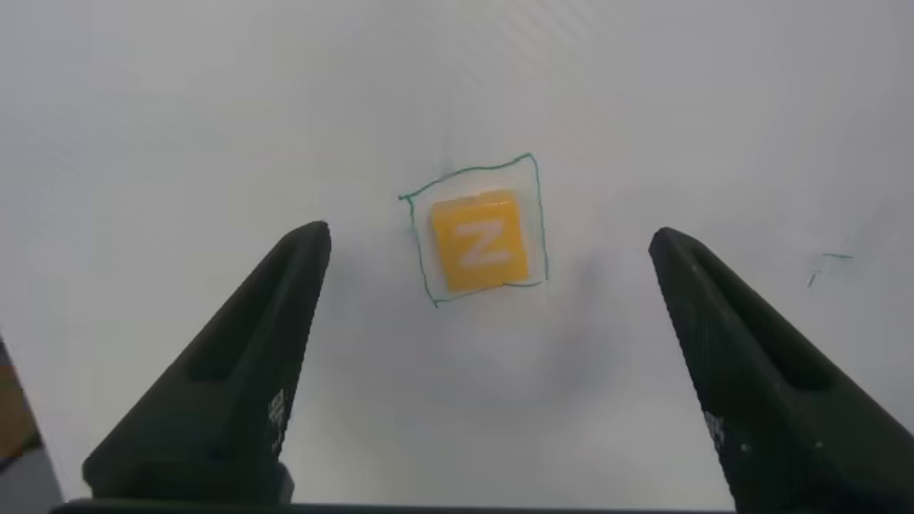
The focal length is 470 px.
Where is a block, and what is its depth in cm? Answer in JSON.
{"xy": [474, 220], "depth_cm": 16.5}
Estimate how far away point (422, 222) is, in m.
0.173
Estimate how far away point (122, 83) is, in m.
0.151
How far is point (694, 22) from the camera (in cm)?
15.1
